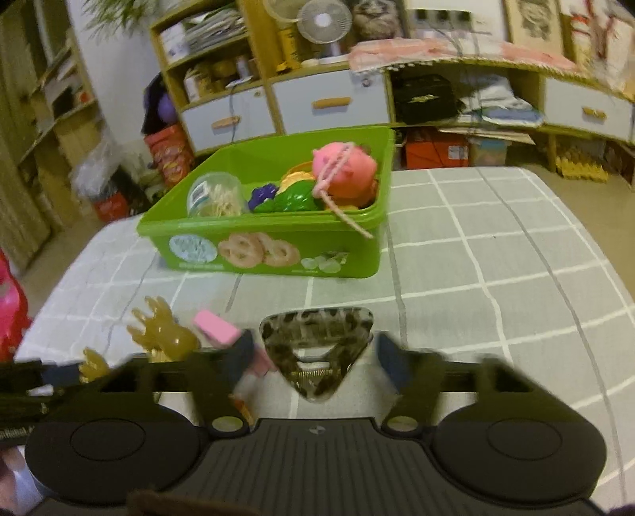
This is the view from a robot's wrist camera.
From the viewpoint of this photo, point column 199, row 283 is 11.1 inches away.
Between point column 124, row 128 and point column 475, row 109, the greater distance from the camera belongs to point column 124, row 128.
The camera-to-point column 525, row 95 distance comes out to 27.6 inches.
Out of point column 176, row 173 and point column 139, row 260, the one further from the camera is point column 176, row 173.
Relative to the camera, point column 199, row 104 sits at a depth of 35.9 inches.
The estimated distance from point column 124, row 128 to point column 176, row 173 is 24.7 inches.
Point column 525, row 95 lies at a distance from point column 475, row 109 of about 9.6 inches.
